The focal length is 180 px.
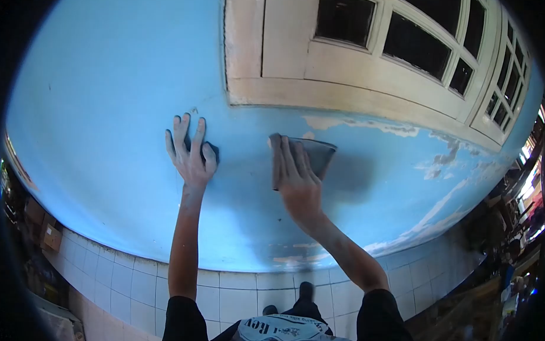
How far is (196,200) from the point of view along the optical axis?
0.35 m

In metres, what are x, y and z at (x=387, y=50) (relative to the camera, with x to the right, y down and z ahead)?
(0.280, -0.298, 0.307)

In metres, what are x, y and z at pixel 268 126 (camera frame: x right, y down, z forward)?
(-0.006, -0.072, 0.296)

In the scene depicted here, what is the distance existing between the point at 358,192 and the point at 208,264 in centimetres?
112.3

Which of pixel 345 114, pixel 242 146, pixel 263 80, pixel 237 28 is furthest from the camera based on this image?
pixel 242 146

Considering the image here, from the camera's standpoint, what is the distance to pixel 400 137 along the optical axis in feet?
1.02

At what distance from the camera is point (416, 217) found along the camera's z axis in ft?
2.22

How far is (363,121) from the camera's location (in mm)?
286

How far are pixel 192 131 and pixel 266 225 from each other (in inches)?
16.99

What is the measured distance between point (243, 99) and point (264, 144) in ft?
0.31

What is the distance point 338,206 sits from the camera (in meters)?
0.51

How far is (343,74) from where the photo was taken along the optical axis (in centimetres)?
22.4

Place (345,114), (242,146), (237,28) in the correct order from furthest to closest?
1. (242,146)
2. (345,114)
3. (237,28)

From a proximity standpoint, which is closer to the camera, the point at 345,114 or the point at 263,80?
the point at 263,80

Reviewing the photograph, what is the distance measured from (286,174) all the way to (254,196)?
20.7 centimetres

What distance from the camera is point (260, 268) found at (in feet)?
3.82

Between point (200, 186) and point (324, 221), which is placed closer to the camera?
point (324, 221)

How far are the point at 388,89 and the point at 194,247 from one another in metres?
0.47

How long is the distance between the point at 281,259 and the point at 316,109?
0.94m

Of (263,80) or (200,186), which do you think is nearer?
(263,80)

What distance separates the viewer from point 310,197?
0.891 ft

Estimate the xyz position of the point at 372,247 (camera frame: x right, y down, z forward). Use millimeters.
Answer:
(647, 502, 976)

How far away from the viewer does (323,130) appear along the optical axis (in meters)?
0.30
